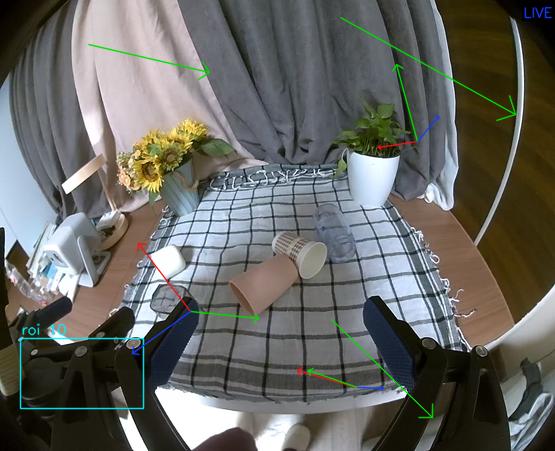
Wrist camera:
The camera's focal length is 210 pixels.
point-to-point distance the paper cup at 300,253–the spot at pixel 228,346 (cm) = 20.8
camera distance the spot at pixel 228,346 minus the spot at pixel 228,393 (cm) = 5.5
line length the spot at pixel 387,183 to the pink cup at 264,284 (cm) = 39.6
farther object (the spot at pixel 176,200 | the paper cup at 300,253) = spot at pixel 176,200
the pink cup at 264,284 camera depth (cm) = 33.8
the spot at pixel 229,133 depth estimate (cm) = 65.1
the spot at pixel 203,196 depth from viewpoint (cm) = 69.3
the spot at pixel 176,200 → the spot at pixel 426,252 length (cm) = 68.4
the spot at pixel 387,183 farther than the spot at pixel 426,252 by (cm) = 8.1
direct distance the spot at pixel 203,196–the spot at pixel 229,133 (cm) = 23.4
